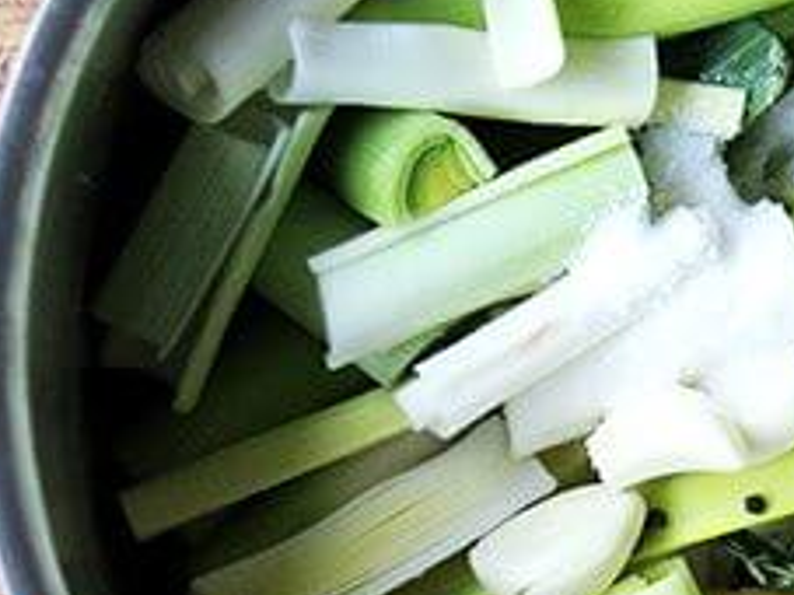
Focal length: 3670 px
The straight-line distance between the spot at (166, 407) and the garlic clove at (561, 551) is 8.1 cm.
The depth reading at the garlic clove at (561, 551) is 69.3 cm.
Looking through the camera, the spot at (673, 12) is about 70.4 cm away.
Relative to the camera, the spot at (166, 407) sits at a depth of 70.1 cm.
